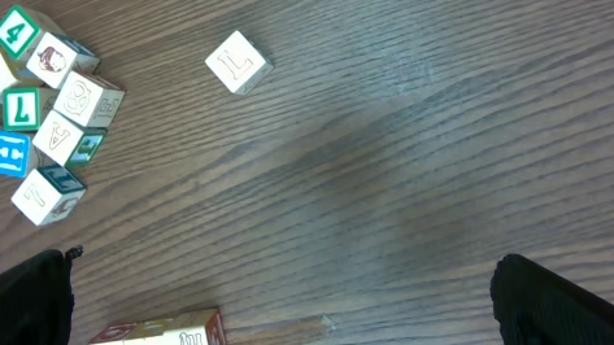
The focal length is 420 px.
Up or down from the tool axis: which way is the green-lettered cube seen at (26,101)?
down
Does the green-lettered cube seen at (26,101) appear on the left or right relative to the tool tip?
left
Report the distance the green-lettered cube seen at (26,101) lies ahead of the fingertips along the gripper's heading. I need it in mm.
203 mm
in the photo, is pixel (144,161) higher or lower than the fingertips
higher
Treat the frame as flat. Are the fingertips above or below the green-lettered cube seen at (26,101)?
below
